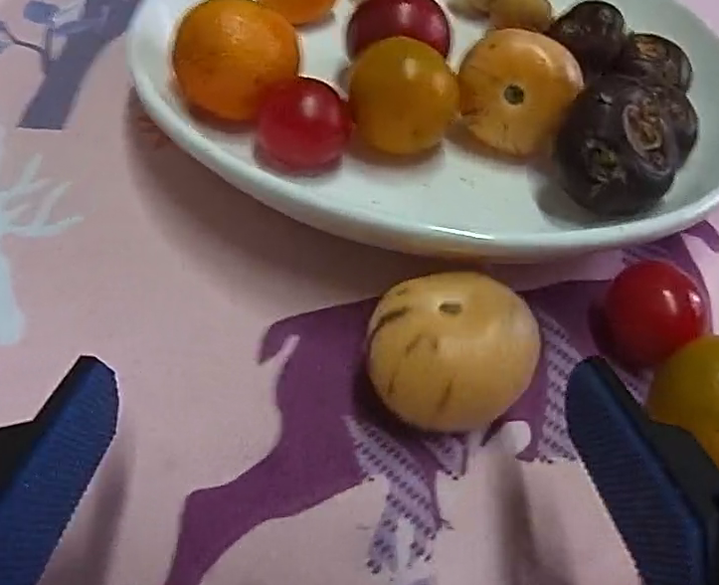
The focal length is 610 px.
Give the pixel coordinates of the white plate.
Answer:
[446, 221]

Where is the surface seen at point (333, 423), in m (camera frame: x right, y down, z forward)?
(-0.006, 0.034, 0.156)

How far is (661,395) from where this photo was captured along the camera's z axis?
5.44 inches

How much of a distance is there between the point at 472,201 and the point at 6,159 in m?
0.176

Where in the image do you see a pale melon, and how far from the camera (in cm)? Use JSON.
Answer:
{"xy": [450, 351], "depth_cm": 13.6}

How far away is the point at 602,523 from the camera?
0.139 meters

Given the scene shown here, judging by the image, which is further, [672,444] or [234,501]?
[234,501]

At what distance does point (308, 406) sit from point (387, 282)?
0.155 ft

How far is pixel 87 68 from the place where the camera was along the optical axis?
0.810 feet

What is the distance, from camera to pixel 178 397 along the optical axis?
15.7cm

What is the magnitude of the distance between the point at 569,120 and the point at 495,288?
0.220 ft

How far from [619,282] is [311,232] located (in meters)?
0.096

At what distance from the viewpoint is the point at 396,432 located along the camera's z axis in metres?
0.155

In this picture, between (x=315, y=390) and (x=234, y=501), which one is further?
(x=315, y=390)

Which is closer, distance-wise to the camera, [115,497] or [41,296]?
[115,497]

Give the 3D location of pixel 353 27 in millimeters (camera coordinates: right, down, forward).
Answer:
(-2, -97, 211)

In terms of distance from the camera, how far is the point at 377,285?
184mm

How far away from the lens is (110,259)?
7.20 inches

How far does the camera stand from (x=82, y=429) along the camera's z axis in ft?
0.336
